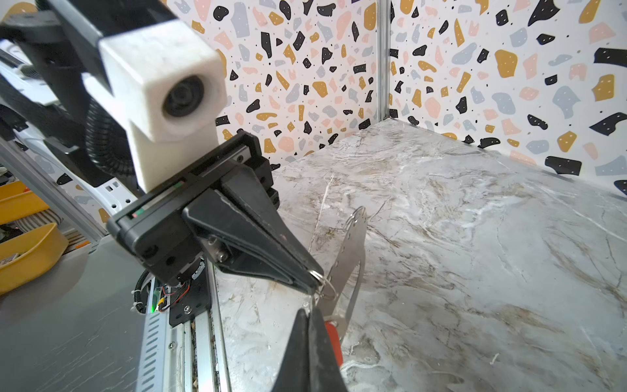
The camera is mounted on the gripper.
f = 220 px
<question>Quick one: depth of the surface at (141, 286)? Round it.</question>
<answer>About 45 centimeters.</answer>
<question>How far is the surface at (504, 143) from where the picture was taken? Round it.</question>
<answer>About 56 centimeters.</answer>
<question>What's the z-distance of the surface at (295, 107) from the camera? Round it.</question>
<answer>About 74 centimeters.</answer>
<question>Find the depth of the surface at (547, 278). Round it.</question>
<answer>About 32 centimeters.</answer>
